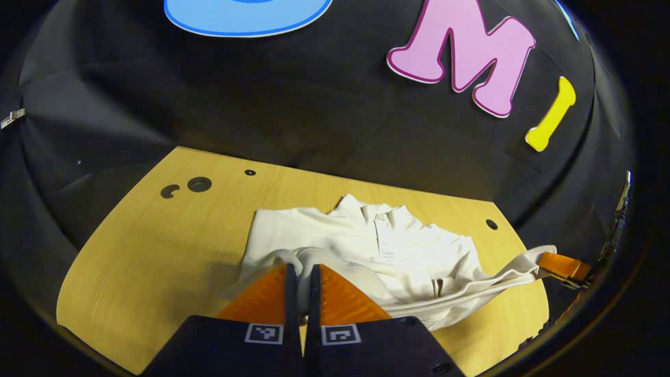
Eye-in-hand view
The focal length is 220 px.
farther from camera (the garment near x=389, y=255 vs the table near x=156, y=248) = The garment.
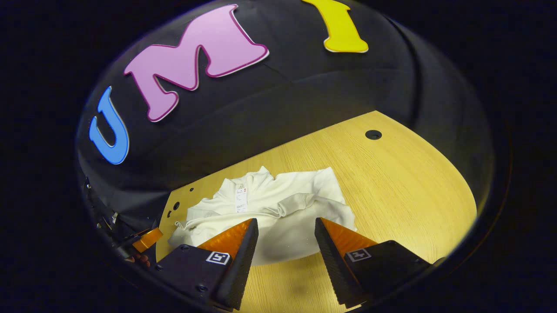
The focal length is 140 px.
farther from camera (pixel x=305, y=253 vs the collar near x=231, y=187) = The collar near x=231, y=187.
